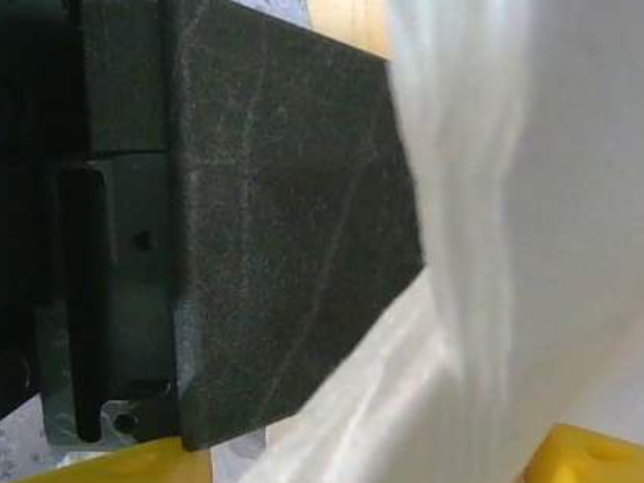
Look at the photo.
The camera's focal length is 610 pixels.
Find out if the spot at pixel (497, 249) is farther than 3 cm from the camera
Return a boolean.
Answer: true
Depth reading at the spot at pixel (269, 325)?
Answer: about 8.2 cm
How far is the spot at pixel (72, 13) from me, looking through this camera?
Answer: about 8.3 cm
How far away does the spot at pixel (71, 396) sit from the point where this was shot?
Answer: about 8.7 cm
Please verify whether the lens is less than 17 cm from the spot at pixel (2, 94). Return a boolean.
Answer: true
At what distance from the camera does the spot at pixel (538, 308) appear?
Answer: about 7.2 cm
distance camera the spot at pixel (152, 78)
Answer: about 7.6 cm
